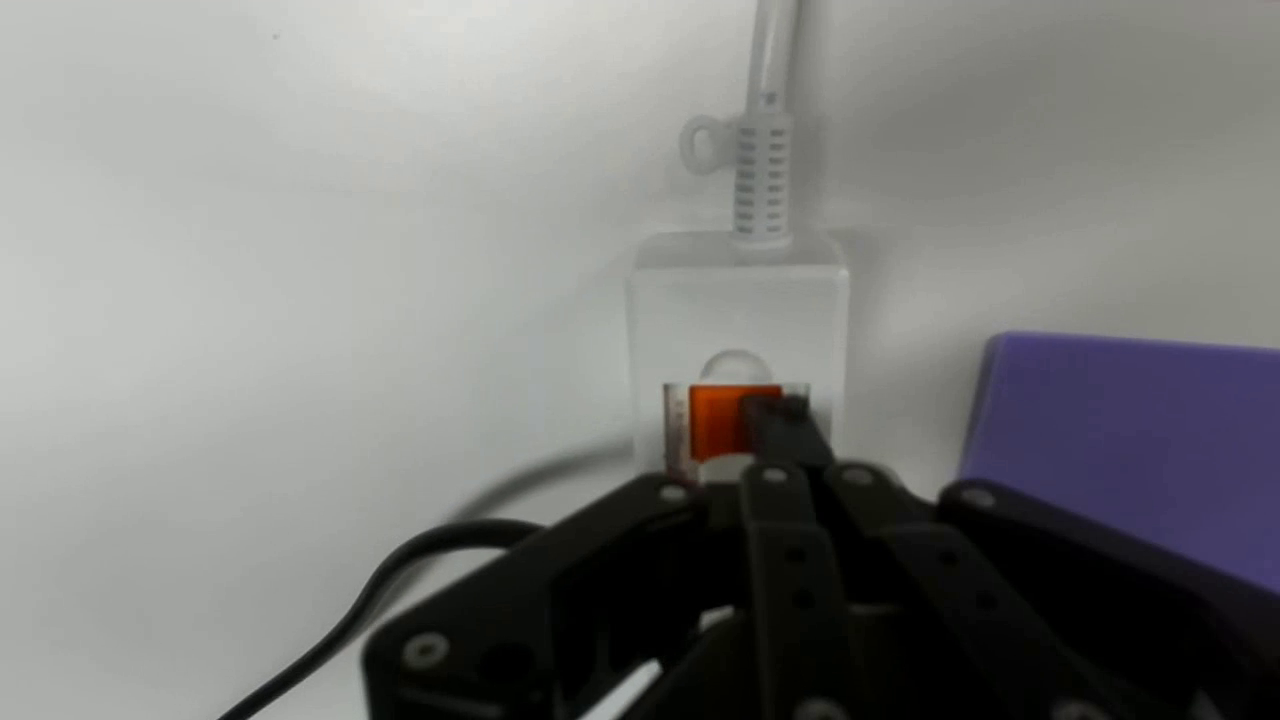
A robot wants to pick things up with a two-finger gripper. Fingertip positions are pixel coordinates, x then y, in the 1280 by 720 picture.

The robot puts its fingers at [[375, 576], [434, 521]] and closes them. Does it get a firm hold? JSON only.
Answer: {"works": false, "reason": "too_narrow"}

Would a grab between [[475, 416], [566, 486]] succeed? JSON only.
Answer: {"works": false, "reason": "off_balance"}

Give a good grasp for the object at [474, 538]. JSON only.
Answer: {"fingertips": [[365, 517], [442, 581]]}

